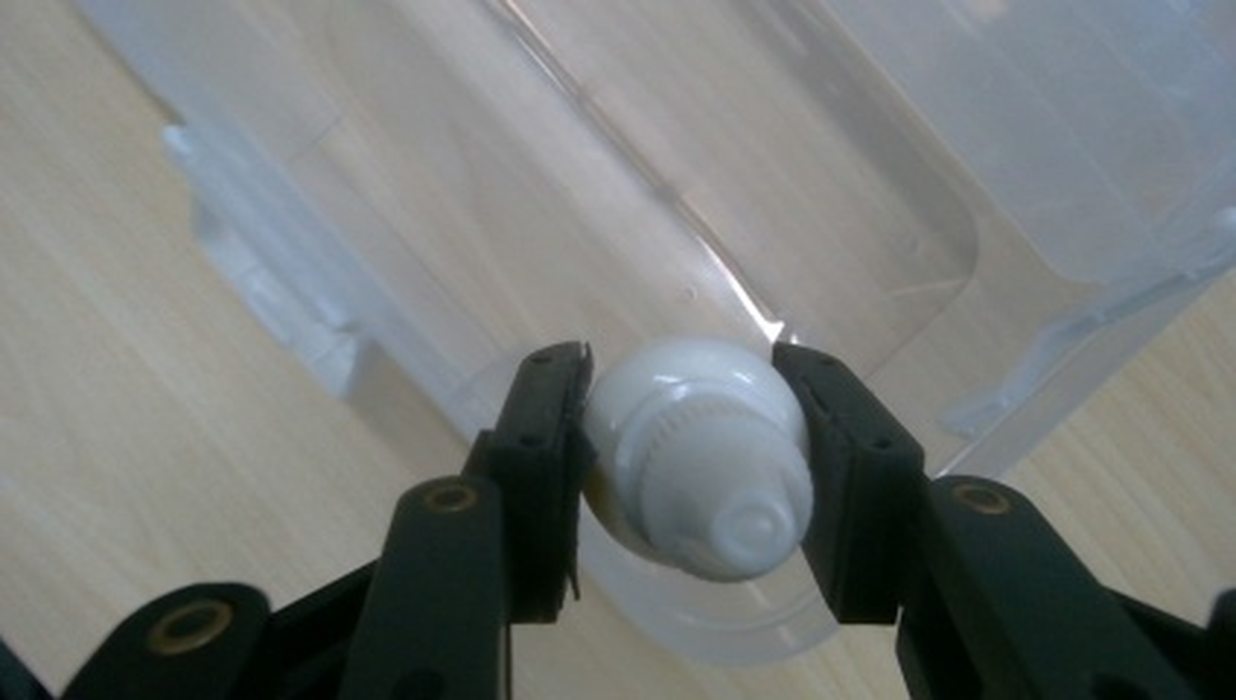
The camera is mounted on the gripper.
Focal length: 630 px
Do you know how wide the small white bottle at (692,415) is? roughly 2.5 cm
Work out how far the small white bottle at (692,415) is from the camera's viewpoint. roughly 7.7 cm
